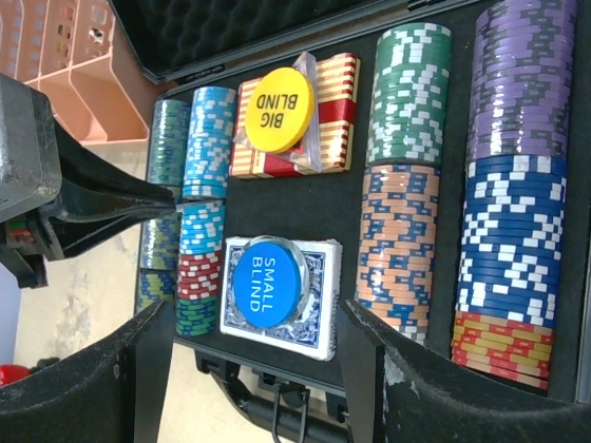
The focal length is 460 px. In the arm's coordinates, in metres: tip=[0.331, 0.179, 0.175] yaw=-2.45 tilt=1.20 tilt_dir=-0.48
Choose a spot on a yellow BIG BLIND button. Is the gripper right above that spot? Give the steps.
Yellow BIG BLIND button: at (280, 104)
Spot straight below the gripper: (399, 312)
Error right in the picture ≈ -0.060 m
Error up in the picture ≈ 0.121 m
Picture right, in the arm's axes = (cos(yaw), sin(yaw)) = (cos(-2.45), sin(-2.45)) = (-0.770, -0.638)
Picture up, in the arm's axes = (-sin(yaw), cos(yaw)) = (0.638, -0.770)
Move = error right × picture right + error up × picture up = -0.060 × (-0.770, -0.638) + 0.121 × (0.638, -0.770) = (0.123, -0.055) m
New position = tip + move = (0.331, 0.179) + (0.123, -0.055) = (0.454, 0.124) m
Length of the move = √(0.123² + (-0.055)²) = 0.135 m
Lined up (within 0.02 m)? 0.135 ≥ 0.02, so no
